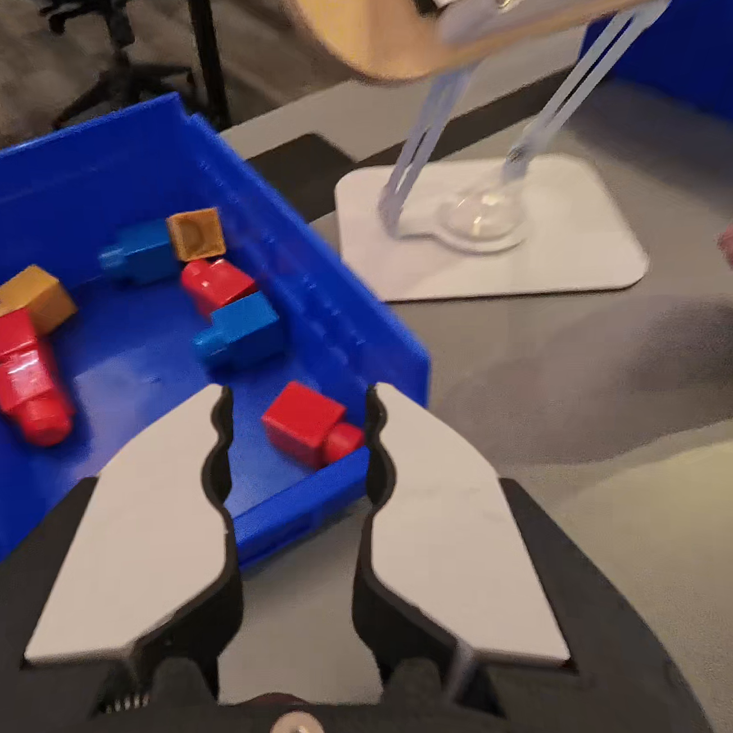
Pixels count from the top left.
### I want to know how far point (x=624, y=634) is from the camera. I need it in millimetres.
around 65 mm

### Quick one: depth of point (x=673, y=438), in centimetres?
around 30.0 cm

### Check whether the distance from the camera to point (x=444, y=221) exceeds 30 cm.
yes

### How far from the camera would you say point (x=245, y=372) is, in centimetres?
around 30.8 cm

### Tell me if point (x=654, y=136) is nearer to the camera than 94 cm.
yes

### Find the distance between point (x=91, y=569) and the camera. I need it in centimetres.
around 6.2 cm

